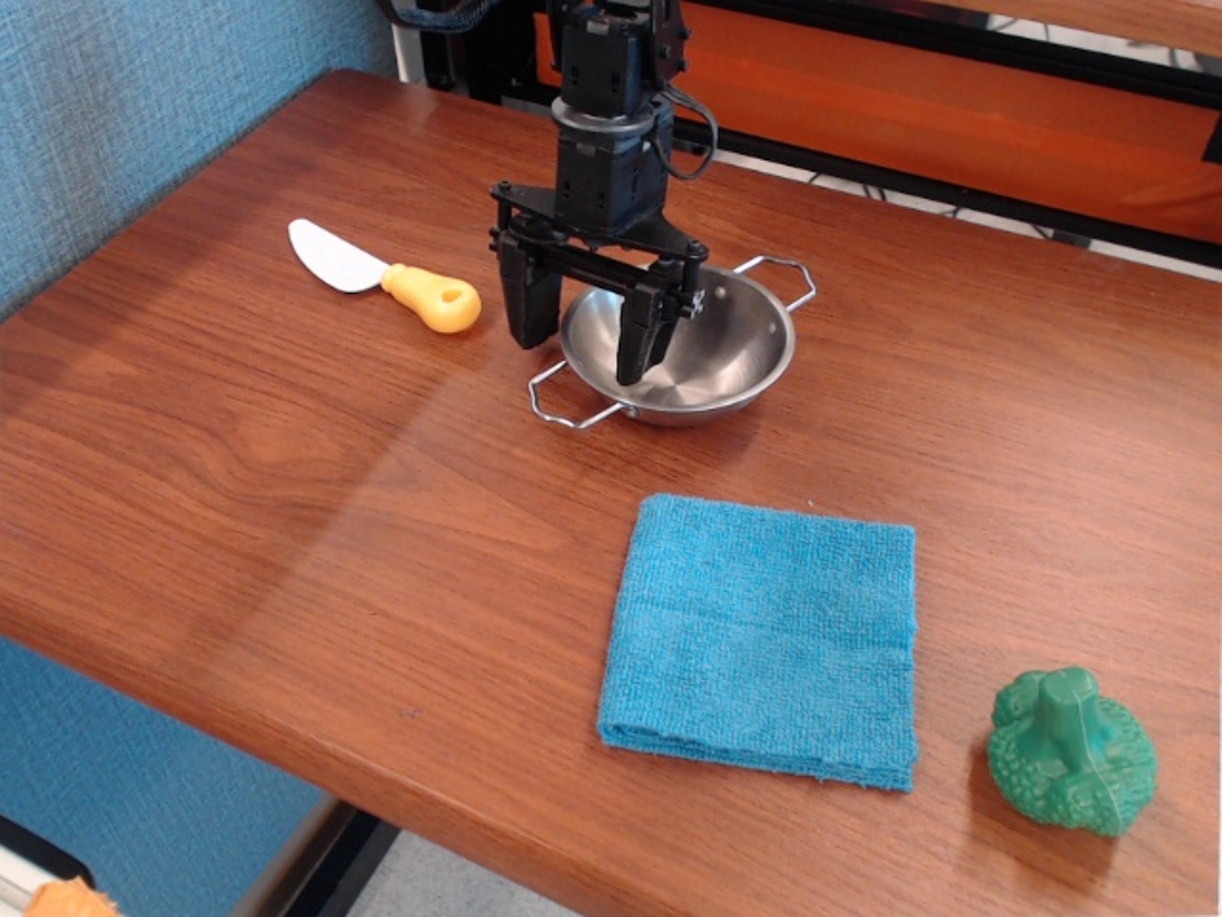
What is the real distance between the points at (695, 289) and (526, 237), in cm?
7.8
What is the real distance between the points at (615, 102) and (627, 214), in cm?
4.9
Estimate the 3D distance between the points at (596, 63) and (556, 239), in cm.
8.7
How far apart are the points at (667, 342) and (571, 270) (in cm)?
5.1
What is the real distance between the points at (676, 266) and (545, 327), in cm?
8.3
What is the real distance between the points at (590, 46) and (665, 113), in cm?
4.9
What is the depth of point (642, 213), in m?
0.480
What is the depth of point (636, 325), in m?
0.474
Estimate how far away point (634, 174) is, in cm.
46.2
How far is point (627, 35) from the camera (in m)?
0.420
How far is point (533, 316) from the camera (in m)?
0.514
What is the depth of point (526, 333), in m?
0.513
